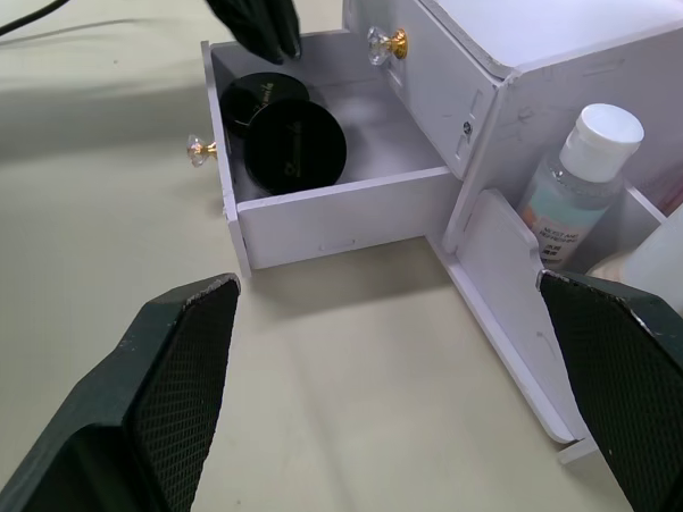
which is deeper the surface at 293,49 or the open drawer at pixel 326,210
My answer is the surface at 293,49.
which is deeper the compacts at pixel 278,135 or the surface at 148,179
My answer is the surface at 148,179.
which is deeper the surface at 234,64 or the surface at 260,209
My answer is the surface at 234,64.
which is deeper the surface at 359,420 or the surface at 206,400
My answer is the surface at 359,420.
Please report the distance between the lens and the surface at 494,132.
Roughly 17.7 centimetres from the viewpoint.
